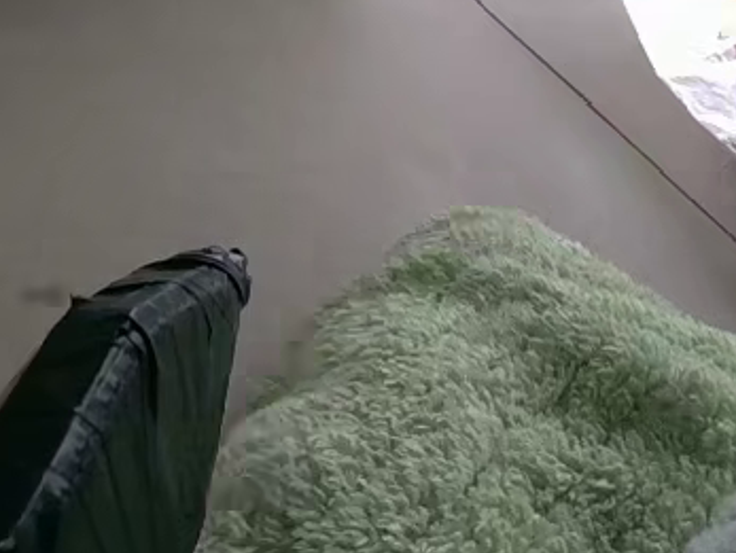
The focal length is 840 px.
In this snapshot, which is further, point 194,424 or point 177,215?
point 177,215

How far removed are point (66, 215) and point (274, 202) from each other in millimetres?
50

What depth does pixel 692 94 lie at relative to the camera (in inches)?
11.74

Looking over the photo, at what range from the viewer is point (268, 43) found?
0.267 metres

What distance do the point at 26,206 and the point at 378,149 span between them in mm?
96

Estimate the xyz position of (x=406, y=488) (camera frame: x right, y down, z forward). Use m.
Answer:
(0.006, 0.030, 0.124)

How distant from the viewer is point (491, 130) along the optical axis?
0.875 feet

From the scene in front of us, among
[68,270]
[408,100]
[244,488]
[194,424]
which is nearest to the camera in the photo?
[194,424]

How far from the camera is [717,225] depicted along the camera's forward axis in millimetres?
263

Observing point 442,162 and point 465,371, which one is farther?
point 442,162

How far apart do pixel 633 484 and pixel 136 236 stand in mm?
124

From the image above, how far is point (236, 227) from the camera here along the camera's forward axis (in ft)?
0.688

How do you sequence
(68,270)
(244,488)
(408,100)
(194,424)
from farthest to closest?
(408,100)
(68,270)
(244,488)
(194,424)

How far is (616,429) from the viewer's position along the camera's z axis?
0.143 m

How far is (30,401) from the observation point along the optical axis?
2.61 inches

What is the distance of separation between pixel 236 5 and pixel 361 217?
100mm

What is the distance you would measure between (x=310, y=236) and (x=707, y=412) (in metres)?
0.106

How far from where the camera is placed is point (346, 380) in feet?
0.488

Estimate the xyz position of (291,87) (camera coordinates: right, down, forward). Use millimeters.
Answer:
(-23, -57, 255)

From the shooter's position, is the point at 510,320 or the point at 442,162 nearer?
the point at 510,320

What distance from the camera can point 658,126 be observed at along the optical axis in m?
0.296

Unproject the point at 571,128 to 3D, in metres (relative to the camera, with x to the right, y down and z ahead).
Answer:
(0.070, -0.051, 0.280)

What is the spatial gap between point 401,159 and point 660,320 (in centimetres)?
10.1
